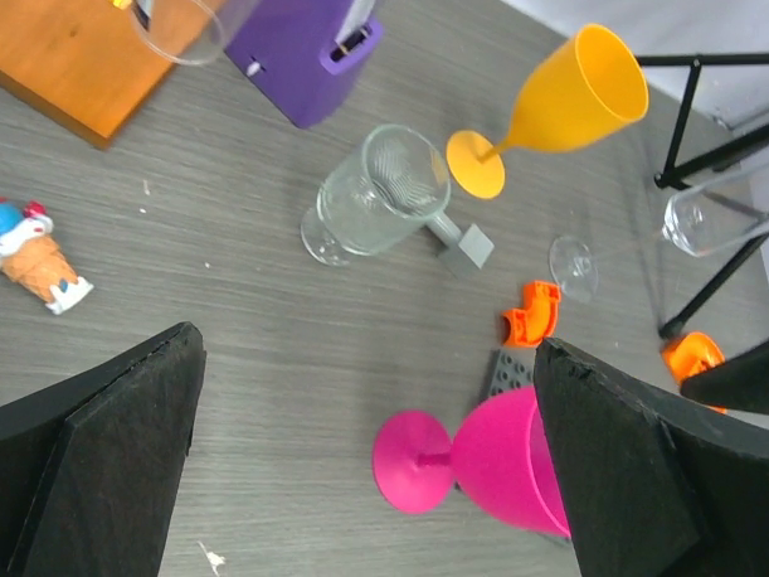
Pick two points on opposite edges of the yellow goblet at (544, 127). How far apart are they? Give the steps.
True size: about 18.2 cm
Endpoints: (468, 191), (632, 56)
Apparent size = sqrt((632 - 468)^2 + (191 - 56)^2) = 212 px
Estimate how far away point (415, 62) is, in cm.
55.3
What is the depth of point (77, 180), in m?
0.35
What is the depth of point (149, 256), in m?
0.36
